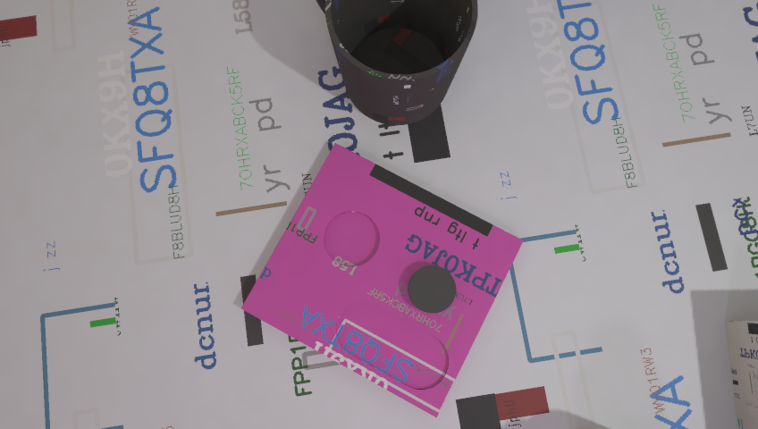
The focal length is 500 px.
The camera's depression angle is 81 degrees.
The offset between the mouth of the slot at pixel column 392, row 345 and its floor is 0.3 centimetres.
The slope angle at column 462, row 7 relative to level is 88 degrees.
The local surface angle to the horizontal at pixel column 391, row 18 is 87 degrees.
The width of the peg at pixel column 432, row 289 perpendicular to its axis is 3.1 centimetres.
